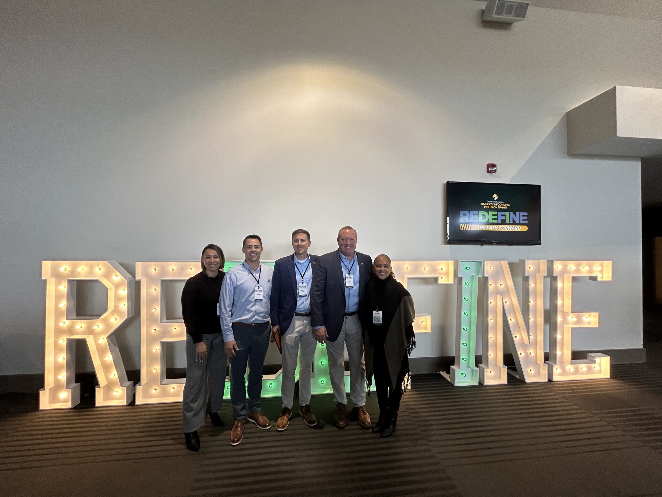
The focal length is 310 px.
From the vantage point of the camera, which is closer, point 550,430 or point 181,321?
point 550,430

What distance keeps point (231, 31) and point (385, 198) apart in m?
2.60

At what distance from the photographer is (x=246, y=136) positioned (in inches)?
139

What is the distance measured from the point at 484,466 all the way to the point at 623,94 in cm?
411

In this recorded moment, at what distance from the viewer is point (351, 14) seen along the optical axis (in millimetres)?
3666

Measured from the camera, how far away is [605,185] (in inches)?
161

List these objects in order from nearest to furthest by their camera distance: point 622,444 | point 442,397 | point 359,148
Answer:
1. point 622,444
2. point 442,397
3. point 359,148

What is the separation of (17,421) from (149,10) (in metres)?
4.27

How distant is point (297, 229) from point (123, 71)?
2702mm

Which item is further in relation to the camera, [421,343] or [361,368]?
[421,343]

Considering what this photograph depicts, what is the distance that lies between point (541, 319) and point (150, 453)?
4046mm

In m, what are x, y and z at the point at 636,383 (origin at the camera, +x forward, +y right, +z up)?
(3.42, 3.40, -1.51)

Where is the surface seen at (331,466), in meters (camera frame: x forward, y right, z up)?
(2.07, 0.00, -1.47)

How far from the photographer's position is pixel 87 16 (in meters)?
3.33

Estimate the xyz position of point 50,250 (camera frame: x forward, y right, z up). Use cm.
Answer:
(327, -298, -3)

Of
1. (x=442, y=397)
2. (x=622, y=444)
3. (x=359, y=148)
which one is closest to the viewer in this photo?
(x=622, y=444)

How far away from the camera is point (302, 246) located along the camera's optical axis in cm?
255

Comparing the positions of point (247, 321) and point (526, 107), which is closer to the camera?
point (247, 321)

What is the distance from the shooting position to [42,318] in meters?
3.28

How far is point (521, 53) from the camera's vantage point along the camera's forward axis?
3965 millimetres

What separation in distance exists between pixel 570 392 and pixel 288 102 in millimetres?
4400

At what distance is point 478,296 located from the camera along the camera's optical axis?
3648 mm

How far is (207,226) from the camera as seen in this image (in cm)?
346
